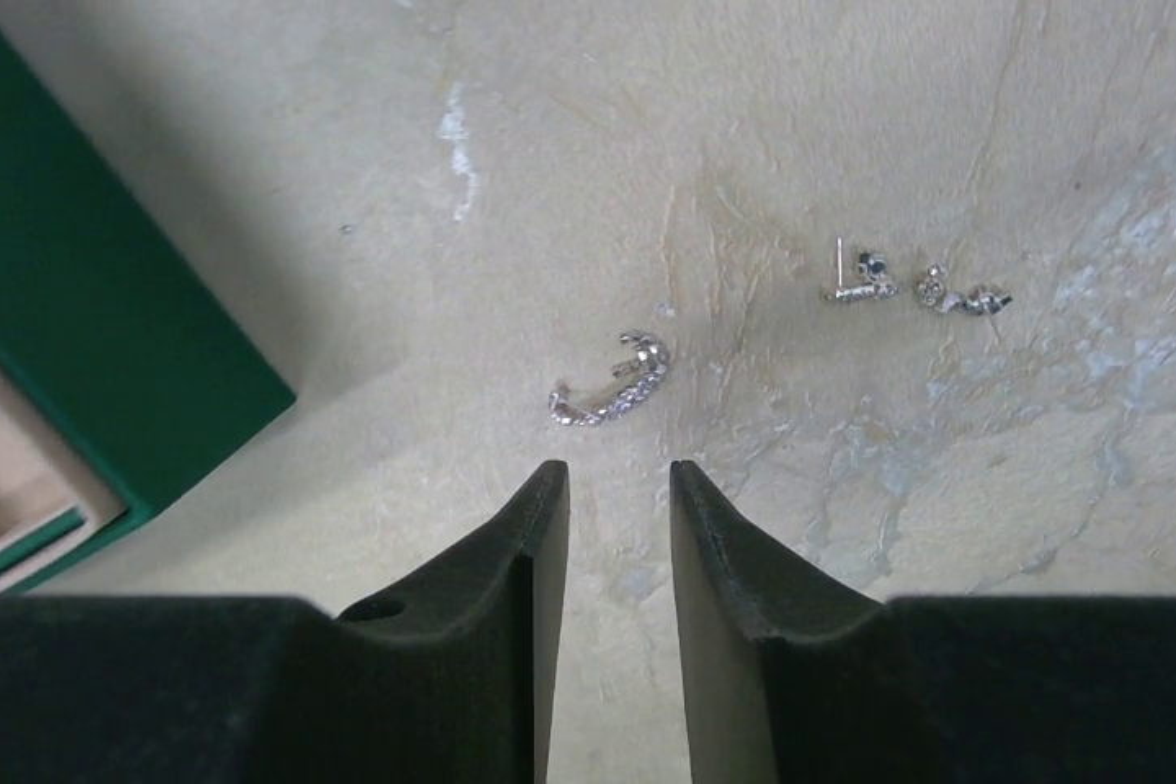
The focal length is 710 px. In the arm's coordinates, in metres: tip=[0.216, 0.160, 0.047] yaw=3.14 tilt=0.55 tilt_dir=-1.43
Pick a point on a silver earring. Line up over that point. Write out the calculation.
Silver earring: at (644, 368)
Spot straight below the gripper: (633, 411)
Error right in the picture ≈ 0.003 m
Error up in the picture ≈ 0.012 m
Picture right, in the arm's axes = (cos(yaw), sin(yaw)) = (cos(3.14), sin(3.14)) = (-1.000, 0.002)
Picture up, in the arm's axes = (-sin(yaw), cos(yaw)) = (-0.002, -1.000)
Move = error right × picture right + error up × picture up = 0.003 × (-1.000, 0.002) + 0.012 × (-0.002, -1.000) = (-0.003, -0.012) m
Goal = tip + move = (0.216, 0.160) + (-0.003, -0.012) = (0.213, 0.148) m
Length of the move = √((-0.003)² + (-0.012)²) = 0.012 m
Lined up already (within 0.02 m)? 0.012 < 0.02, so yes
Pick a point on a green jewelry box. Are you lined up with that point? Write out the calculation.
Green jewelry box: at (71, 298)
Spot straight below the gripper: (633, 411)
Error right in the picture ≈ -0.112 m
Error up in the picture ≈ 0.037 m
Picture right, in the arm's axes = (cos(yaw), sin(yaw)) = (cos(3.14), sin(3.14)) = (-1.000, 0.002)
Picture up, in the arm's axes = (-sin(yaw), cos(yaw)) = (-0.002, -1.000)
Move = error right × picture right + error up × picture up = -0.112 × (-1.000, 0.002) + 0.037 × (-0.002, -1.000) = (0.112, -0.037) m
Goal = tip + move = (0.216, 0.160) + (0.112, -0.037) = (0.328, 0.123) m
Length of the move = √(0.112² + (-0.037)²) = 0.118 m
Lined up (within 0.02 m)? 0.118 ≥ 0.02, so no
